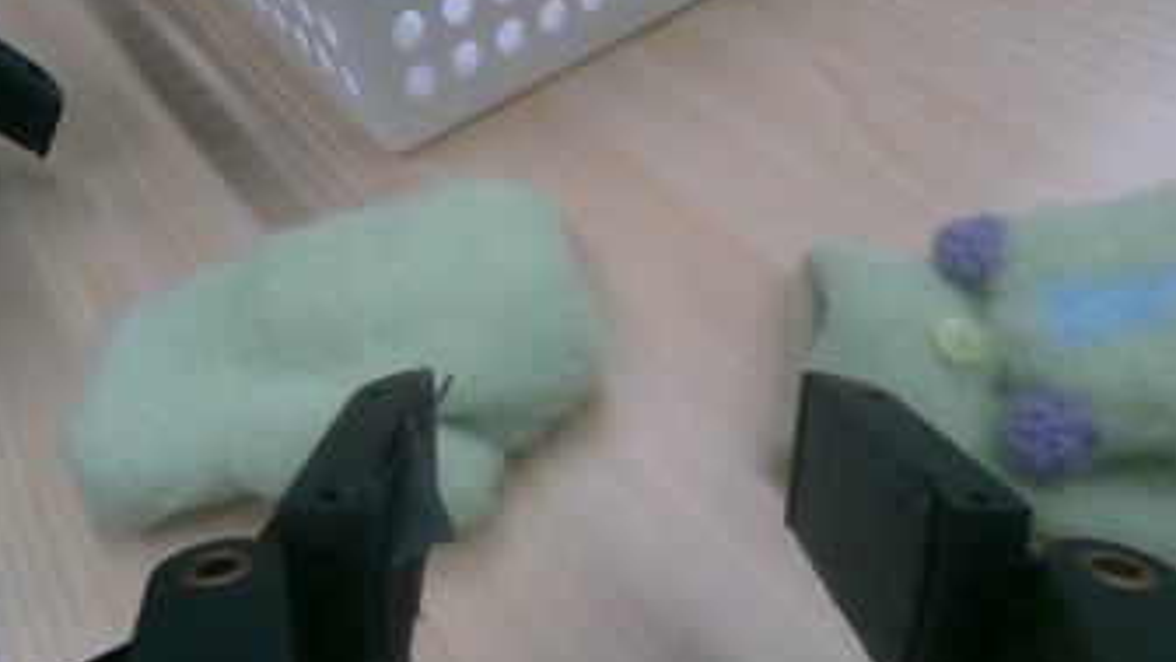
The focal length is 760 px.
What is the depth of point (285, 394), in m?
0.154
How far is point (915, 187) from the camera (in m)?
0.200
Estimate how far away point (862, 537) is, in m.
0.085
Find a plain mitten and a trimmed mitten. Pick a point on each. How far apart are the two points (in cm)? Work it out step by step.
Plain mitten: pixel (330, 352), depth ≈ 15.9 cm
Trimmed mitten: pixel (1135, 376), depth ≈ 13.5 cm
Difference in the image plane ≈ 15.1 cm
Depth difference = 15.9 - 13.5 = 2.4 cm
Straight-line distance = √(difference in the image plane² + depth difference²) = √(15.1² + 2.4²) = 15.3 cm
